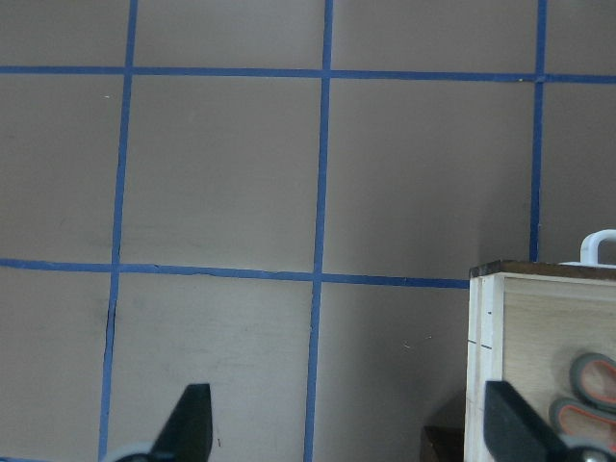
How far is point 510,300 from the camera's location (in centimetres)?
39.1

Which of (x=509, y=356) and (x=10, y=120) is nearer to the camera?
(x=509, y=356)

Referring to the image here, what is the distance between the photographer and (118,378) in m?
0.525

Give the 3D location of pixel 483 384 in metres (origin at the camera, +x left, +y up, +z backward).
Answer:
(-0.137, -0.123, -0.355)

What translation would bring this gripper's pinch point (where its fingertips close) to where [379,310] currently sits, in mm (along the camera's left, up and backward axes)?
(-65, -33, -348)

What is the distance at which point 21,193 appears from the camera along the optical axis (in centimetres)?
54.5

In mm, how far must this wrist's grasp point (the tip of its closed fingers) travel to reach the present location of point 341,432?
384

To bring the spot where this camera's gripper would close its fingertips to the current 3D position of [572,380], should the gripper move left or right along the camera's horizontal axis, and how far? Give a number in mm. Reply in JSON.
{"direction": "right", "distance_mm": 207}

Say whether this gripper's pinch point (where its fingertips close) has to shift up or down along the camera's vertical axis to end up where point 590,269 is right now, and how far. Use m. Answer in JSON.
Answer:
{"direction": "up", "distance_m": 0.029}

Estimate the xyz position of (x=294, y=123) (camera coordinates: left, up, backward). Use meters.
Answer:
(0.021, 0.126, -0.527)

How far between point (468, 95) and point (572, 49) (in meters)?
0.129

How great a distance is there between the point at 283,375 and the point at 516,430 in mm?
414

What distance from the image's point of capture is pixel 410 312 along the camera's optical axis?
19.90 inches

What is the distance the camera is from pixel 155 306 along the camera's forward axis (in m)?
0.526

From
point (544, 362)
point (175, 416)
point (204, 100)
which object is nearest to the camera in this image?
point (175, 416)

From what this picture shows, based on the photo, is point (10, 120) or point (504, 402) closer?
point (504, 402)

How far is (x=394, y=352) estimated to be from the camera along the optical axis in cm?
50.4

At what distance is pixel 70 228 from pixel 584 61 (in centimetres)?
63.5

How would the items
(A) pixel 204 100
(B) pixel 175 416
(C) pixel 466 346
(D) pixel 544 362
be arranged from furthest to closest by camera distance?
(A) pixel 204 100
(C) pixel 466 346
(D) pixel 544 362
(B) pixel 175 416

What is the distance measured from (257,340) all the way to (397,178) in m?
0.248

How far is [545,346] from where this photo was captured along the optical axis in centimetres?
38.3

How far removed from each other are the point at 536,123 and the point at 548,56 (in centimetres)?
8.0

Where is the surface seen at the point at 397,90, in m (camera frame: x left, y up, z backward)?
(-0.099, 0.163, -0.520)

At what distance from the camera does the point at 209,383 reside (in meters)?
0.517

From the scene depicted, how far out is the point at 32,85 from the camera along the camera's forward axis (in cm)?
55.2

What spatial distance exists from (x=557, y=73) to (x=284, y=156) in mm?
328

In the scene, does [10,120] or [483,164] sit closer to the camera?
[483,164]
